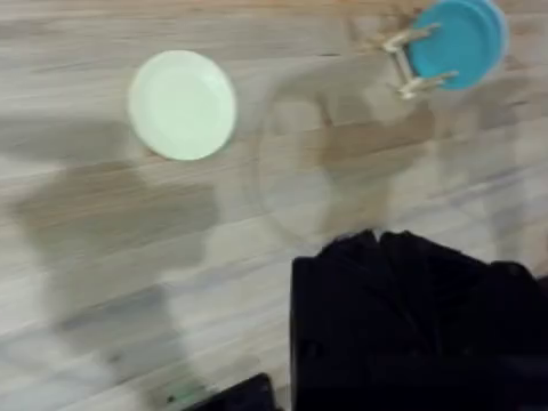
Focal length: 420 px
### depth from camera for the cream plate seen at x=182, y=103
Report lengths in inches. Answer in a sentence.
In this image, the depth of the cream plate seen at x=182, y=103 is roughly 17.7 inches.

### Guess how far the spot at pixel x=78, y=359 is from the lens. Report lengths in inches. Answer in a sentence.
The range from the camera to the spot at pixel x=78, y=359 is 16.5 inches.

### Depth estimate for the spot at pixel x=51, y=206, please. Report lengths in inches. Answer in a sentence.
The range from the camera to the spot at pixel x=51, y=206 is 15.8 inches.

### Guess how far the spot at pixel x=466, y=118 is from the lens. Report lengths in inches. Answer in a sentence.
In this image, the depth of the spot at pixel x=466, y=118 is roughly 26.3 inches.

